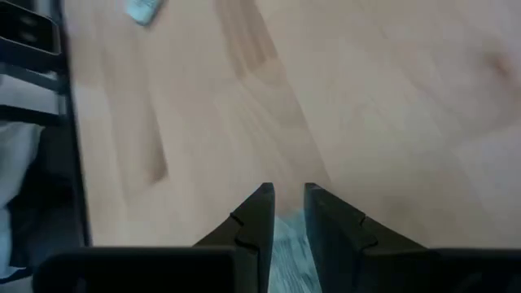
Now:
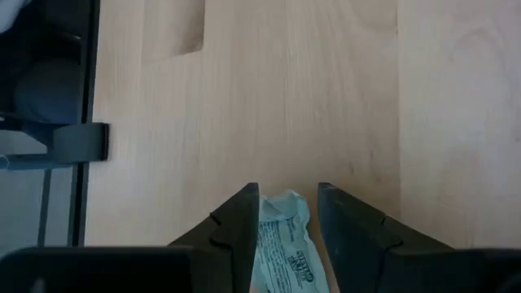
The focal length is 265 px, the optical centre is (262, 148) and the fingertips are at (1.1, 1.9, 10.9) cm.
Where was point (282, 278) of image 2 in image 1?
out of view
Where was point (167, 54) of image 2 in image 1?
[143, 187]
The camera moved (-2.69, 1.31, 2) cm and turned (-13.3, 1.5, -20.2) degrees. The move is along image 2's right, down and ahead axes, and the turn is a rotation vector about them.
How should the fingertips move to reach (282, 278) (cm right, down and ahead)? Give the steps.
In image 1: out of view, so can't triangulate
Depth by eye ≈ 10.5 cm
Right of the camera = (x - centre x) × depth / focal length = (282 - 262) × 10.5 / 265 = 0.8 cm
Down from the camera = (y - centre y) × depth / focal length = (278 - 148) × 10.5 / 265 = 5.2 cm
Offset = (right, down, depth) - fingertips = (0.8, 5.2, 10.5) - (1.1, 1.9, 10.9) = (-0.3, 3.3, -0.4) cm
Between the fingers? no
